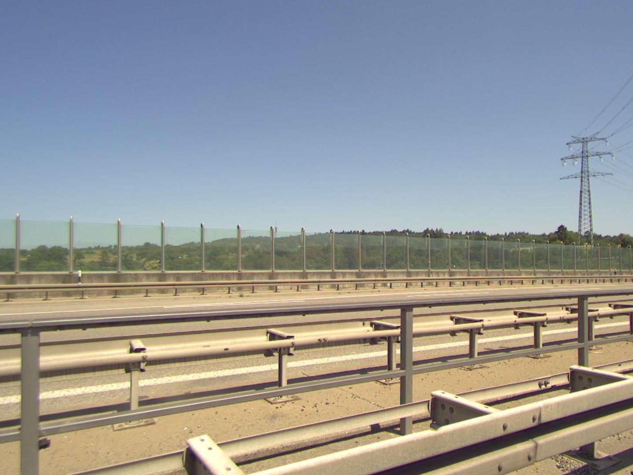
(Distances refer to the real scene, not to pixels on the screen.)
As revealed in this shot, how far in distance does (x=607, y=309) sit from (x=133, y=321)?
1027 cm

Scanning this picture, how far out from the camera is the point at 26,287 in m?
18.3

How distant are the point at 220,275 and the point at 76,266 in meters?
6.68

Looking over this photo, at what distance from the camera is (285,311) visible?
13.1 metres

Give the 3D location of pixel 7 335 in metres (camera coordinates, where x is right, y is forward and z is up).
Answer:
(-6.27, 8.95, -1.92)

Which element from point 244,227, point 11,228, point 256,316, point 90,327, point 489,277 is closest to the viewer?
point 90,327

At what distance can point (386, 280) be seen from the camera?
2866 cm

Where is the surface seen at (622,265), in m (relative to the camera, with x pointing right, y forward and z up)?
(31.82, 43.91, -2.77)

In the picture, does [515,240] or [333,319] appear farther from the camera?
[515,240]

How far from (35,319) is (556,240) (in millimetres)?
39865

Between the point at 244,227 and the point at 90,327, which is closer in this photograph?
the point at 90,327

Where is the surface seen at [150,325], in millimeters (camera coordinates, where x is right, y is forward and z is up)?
(-3905, 10304, -2010)

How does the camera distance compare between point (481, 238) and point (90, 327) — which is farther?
point (481, 238)

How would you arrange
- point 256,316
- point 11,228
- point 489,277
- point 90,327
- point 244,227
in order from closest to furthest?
point 90,327 < point 256,316 < point 11,228 < point 244,227 < point 489,277

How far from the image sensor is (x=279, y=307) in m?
14.5

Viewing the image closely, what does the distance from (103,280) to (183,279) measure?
3.45m

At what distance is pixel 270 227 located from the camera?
993 inches

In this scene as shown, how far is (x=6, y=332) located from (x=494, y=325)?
9.66 meters

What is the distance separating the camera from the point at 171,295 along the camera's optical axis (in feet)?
67.2

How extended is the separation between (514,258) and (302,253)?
65.2 feet

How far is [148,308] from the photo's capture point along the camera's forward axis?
14741 millimetres

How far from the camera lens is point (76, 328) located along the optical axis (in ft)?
32.7

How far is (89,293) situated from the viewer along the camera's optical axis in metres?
20.1
